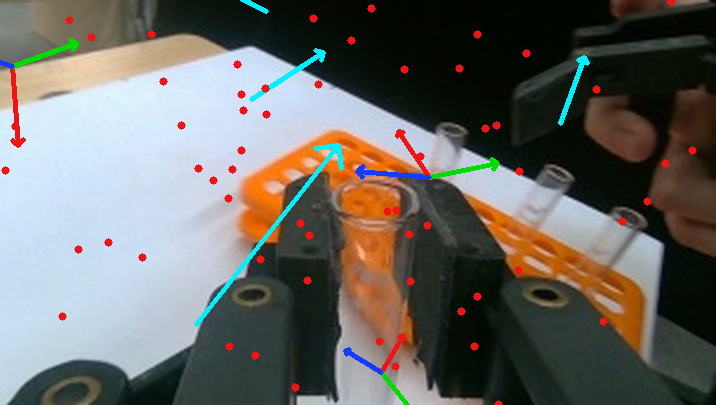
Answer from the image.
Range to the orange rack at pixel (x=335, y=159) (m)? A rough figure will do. 0.38 m
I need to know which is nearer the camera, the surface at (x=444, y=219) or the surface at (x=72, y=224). the surface at (x=444, y=219)
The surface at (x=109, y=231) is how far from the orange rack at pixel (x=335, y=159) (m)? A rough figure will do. 0.16 m
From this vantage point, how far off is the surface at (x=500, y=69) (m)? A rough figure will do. 1.10 m
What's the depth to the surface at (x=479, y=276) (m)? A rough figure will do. 0.08 m
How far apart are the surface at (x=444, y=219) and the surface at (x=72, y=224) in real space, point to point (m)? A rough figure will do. 0.29 m
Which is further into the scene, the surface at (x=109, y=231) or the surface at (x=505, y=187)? the surface at (x=505, y=187)
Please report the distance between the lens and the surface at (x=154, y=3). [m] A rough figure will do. 1.42 m
